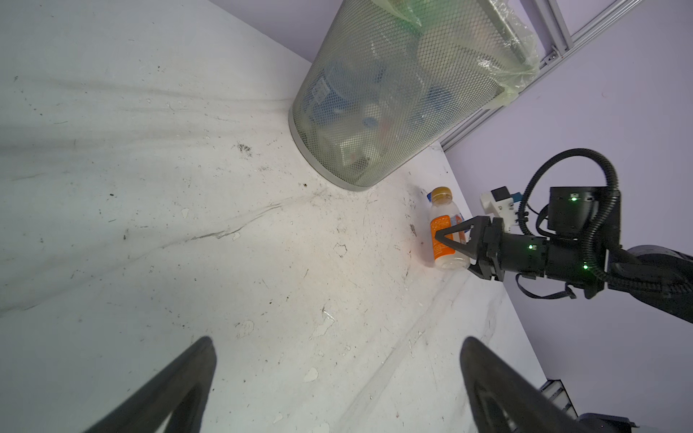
How far off is pixel (83, 394) from whoever took this picture? -> Around 165 mm
How far off is pixel (358, 418) from whoever took this picture? -> Around 269 mm
How far off is pixel (433, 201) from whoever took this picture? -> Around 570 mm
